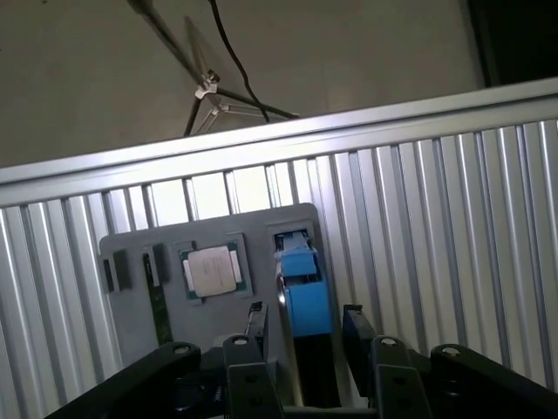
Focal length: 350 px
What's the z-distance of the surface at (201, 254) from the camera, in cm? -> ~30.5 cm
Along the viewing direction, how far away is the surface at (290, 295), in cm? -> ~17.1 cm
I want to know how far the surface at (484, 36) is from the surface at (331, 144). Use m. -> ~1.056 m
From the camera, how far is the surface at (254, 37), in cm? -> ~110.1 cm
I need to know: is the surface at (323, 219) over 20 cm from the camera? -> yep
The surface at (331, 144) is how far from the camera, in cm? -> ~32.4 cm
